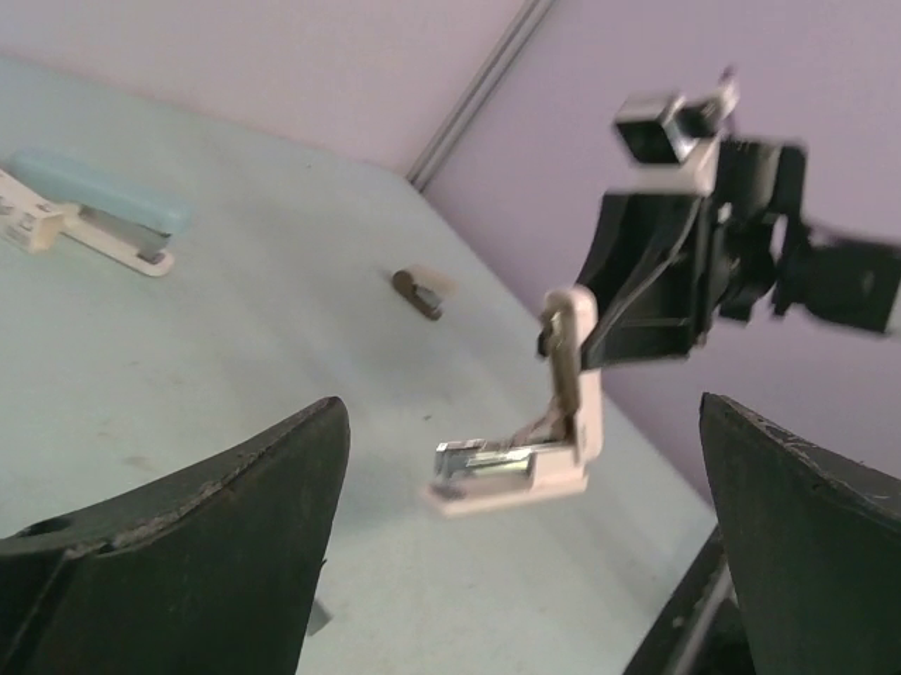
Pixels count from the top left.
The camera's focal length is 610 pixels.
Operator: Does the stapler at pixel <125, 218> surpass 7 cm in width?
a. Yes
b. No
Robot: b
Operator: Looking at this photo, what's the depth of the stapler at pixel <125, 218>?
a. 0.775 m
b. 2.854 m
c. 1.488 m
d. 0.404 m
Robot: d
